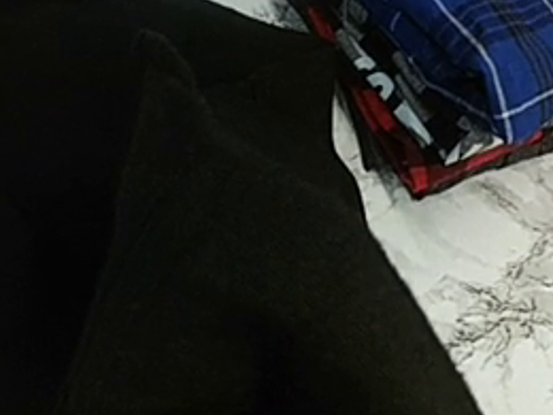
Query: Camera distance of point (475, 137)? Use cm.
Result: Close to 47.0cm.
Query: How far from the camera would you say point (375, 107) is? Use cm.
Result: The camera is 51.9cm from point (375, 107).
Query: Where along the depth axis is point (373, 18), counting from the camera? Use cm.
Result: Depth: 49.6cm.
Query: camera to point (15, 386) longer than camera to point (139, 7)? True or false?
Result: false
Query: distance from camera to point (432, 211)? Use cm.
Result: Around 54.4cm.
